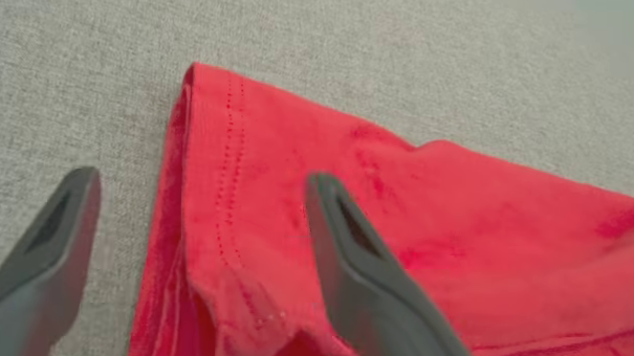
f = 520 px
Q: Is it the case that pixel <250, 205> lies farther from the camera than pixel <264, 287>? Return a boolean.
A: True
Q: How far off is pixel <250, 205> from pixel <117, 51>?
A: 7.6 centimeters
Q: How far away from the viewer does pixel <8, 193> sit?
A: 12.6 centimeters
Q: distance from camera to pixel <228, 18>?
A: 20.8 centimeters
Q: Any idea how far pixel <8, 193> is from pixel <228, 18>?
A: 11.9 centimeters
